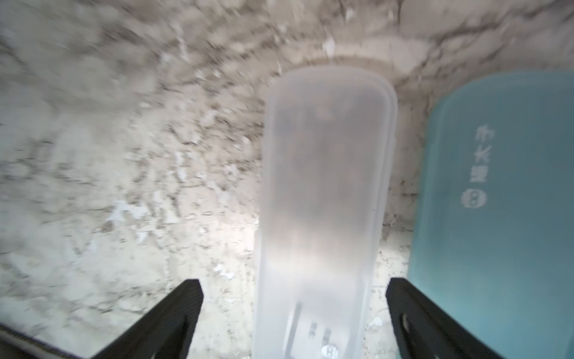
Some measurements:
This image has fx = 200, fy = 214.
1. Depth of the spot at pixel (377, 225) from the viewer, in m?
0.132 m
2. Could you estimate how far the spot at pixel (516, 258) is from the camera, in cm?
11.1 cm
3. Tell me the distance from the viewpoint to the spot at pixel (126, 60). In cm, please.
15.5 cm
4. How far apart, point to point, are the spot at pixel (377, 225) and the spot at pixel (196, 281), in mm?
110 mm
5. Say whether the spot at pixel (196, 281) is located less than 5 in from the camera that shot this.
yes
